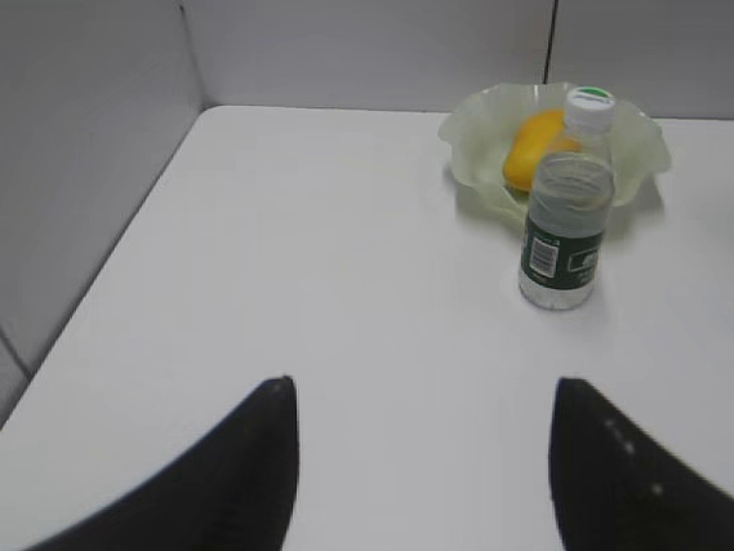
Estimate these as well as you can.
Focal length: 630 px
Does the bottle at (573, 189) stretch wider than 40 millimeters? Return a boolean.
true
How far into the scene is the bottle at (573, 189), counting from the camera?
about 0.433 meters
